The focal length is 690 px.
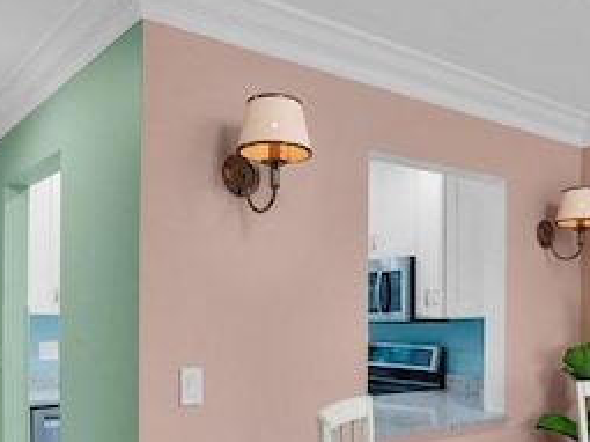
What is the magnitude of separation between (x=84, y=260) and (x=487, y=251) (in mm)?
1918

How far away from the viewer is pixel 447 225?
11.4 feet

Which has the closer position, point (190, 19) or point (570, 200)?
point (190, 19)

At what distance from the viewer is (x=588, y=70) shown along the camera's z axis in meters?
2.97

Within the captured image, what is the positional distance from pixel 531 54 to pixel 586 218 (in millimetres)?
888

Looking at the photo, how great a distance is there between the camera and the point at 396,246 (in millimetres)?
3798

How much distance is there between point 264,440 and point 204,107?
113 cm

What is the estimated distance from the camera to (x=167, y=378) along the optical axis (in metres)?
2.10

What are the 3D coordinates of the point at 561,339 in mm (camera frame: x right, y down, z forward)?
(1379, 617, 3458)

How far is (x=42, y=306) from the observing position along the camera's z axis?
3.66 meters

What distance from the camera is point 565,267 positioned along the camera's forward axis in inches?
140

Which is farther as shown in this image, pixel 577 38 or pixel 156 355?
pixel 577 38

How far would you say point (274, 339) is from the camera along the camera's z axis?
237cm

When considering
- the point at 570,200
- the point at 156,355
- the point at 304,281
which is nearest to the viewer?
the point at 156,355

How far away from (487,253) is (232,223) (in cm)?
158

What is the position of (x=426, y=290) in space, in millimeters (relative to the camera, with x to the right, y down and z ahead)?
(694, 374, 3558)

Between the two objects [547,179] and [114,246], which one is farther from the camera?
[547,179]

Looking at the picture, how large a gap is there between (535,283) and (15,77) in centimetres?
256

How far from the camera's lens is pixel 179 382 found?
2.13 meters

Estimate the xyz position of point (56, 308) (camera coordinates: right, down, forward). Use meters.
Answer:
(-1.29, 0.49, 3.75)

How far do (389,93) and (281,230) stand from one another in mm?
803

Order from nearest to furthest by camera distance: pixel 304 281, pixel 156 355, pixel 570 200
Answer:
pixel 156 355 < pixel 304 281 < pixel 570 200

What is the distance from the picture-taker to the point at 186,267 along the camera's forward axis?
2191 mm
